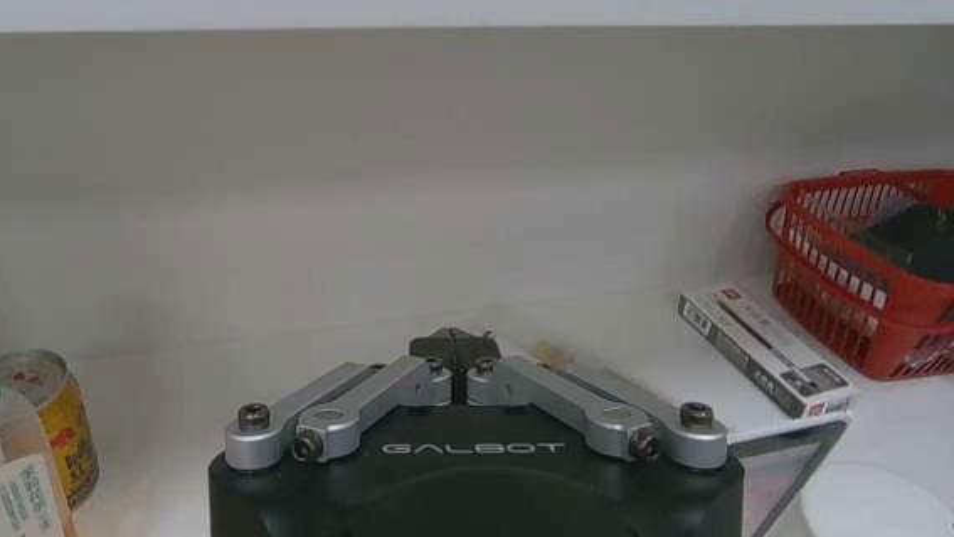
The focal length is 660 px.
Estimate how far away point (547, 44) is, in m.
0.51
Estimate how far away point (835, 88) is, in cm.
60.2
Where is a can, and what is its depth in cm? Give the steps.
Pixel: (36, 372)
Edge pixels: (21, 352), (95, 482)
Size in pixels = √((95 - 21)² + (482 - 352)²) = 150 px
Actual size ≈ 9.7 cm
Distance from the camera = focal length · actual size / size in pixels = 660 · 9.7 / 150 = 42.7 cm
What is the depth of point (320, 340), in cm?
57.0
